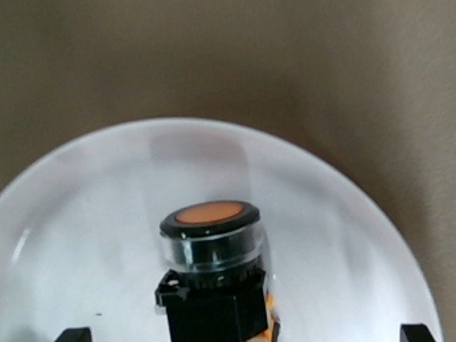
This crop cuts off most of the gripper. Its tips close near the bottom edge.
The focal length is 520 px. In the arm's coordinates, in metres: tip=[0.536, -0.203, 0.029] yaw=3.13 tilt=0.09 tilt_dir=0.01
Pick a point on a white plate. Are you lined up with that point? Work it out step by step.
White plate: pixel (61, 254)
Spot straight below the gripper: (250, 321)
Offset right in the picture ≈ -0.077 m
Offset up in the picture ≈ 0.014 m
Picture right, in the arm's axes = (cos(yaw), sin(yaw)) = (cos(3.13), sin(3.13)) = (-1.000, 0.012)
Picture up, in the arm's axes = (-sin(yaw), cos(yaw)) = (-0.012, -1.000)
Move = offset right * picture right + offset up * picture up = -0.077 * (-1.000, 0.012) + 0.014 * (-0.012, -1.000) = (0.077, -0.015) m
Goal = tip + move = (0.536, -0.203) + (0.077, -0.015) = (0.613, -0.218) m
Distance to move = sqrt(0.077^2 + (-0.015)^2) = 0.078 m
Lined up (within 0.02 m)? 0.078 >= 0.02, so no
